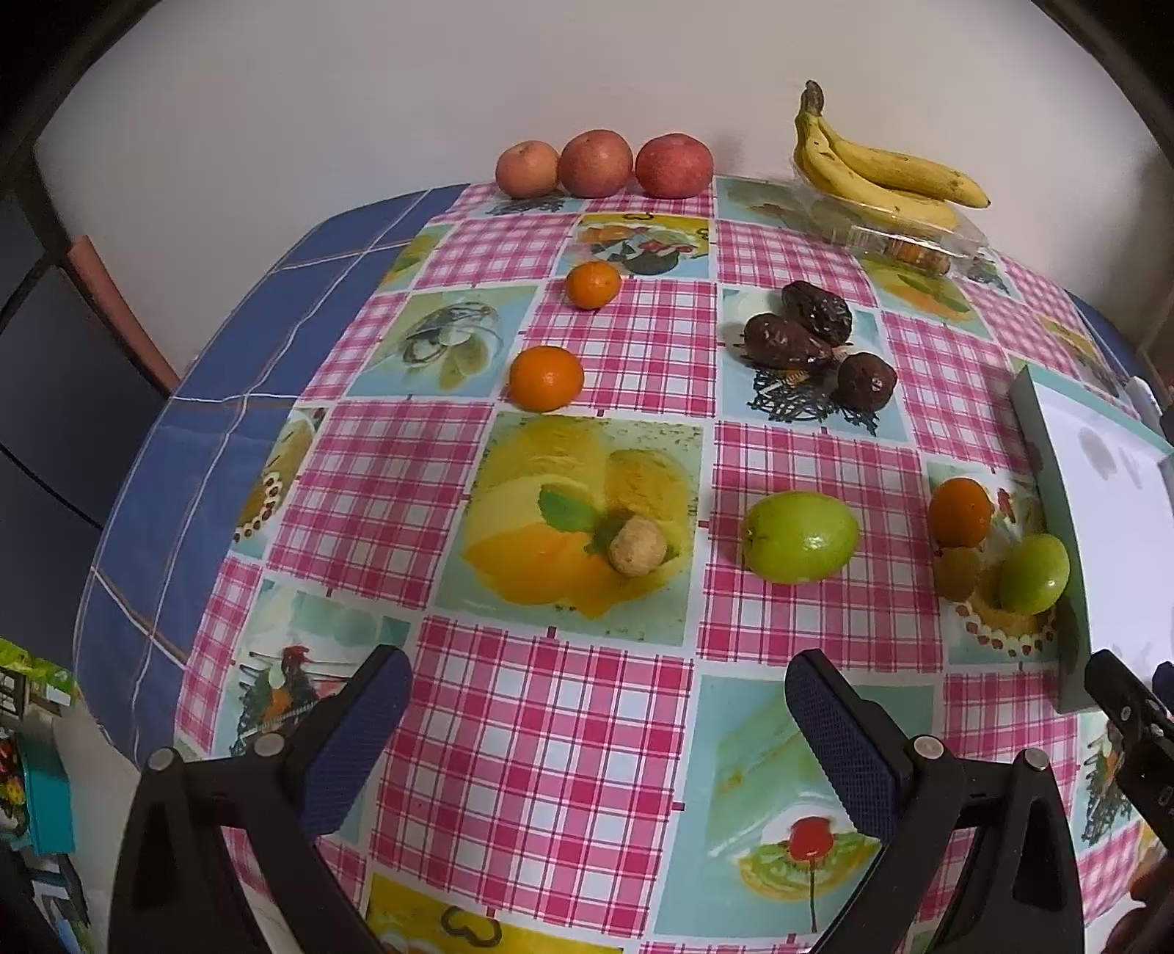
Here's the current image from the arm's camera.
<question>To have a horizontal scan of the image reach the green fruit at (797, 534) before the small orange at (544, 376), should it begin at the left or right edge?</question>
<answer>Right</answer>
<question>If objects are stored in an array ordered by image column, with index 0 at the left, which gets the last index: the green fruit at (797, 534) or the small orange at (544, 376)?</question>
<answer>The green fruit</answer>
